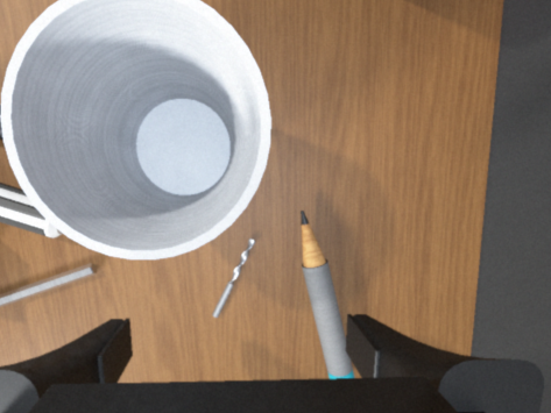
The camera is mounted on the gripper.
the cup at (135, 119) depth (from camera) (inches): 6
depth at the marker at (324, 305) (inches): 7
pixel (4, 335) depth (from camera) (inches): 7
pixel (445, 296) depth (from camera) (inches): 8
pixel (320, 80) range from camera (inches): 7
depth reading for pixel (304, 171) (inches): 7
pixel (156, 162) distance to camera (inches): 7
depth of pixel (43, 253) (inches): 7
